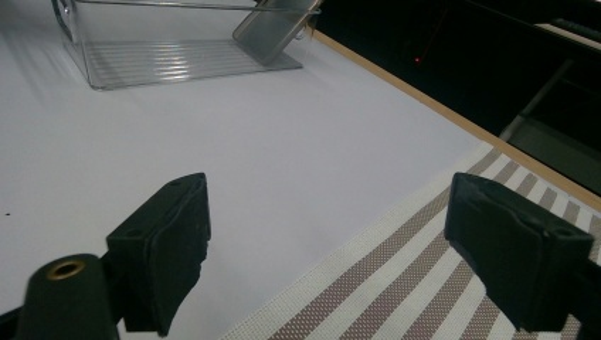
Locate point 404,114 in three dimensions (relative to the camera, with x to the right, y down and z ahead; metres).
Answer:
(0.130, -0.070, 0.383)

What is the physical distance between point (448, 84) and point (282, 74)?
1.499m

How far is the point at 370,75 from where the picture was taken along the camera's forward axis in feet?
1.495

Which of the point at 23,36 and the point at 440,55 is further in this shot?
the point at 440,55

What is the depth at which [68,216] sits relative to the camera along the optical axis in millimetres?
169

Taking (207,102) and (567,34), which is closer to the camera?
(207,102)

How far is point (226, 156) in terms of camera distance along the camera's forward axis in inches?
9.46

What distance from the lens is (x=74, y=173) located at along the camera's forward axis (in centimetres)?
19.2

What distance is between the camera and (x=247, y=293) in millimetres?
163

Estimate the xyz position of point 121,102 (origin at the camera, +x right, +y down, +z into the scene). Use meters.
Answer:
(-0.150, -0.056, 0.257)

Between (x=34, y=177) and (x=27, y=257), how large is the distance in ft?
0.186

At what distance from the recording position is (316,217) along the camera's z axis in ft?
0.710

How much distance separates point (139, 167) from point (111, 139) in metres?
0.037

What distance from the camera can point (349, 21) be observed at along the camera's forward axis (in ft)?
4.936

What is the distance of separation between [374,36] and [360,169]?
138.5 cm

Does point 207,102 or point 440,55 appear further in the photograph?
point 440,55

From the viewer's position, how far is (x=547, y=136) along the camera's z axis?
4.474ft

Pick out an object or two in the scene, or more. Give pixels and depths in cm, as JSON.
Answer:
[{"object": "plate", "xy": [272, 29], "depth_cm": 36.4}, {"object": "tray", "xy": [177, 60], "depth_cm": 33.2}]
